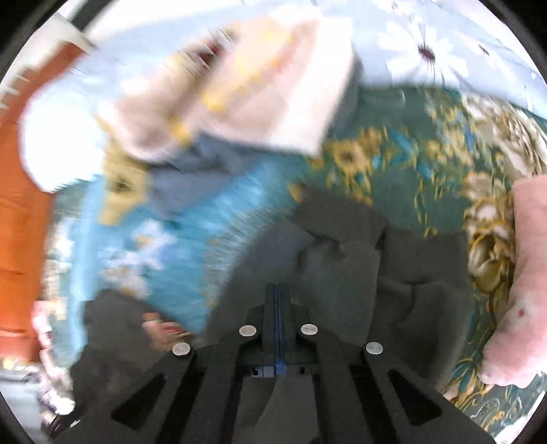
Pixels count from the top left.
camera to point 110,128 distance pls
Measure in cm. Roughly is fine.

18 cm

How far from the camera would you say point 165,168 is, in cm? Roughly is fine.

24 cm

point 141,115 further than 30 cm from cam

Nope

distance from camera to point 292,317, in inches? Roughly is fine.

4 in

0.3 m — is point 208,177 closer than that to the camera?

Yep

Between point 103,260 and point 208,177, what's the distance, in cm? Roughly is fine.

30 cm

